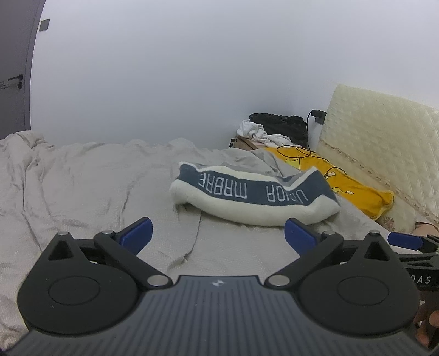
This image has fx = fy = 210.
distance from the bed at (82,178) to the spot at (283,68) is roughly 138.9 cm
The estimated depth of the bed at (82,178) from the camera is 56.9 cm.
Relative to the camera, the spot at (283,68) sits at a depth of 129.4 cm.
Between the spot at (262,128) and the spot at (388,190), the object deeper in the scene is the spot at (262,128).
Along the camera's viewing axis, the spot at (163,191) is 52.0 cm out.
Between the spot at (239,100) and the spot at (65,210), the nearer to the camera turns out to be the spot at (65,210).
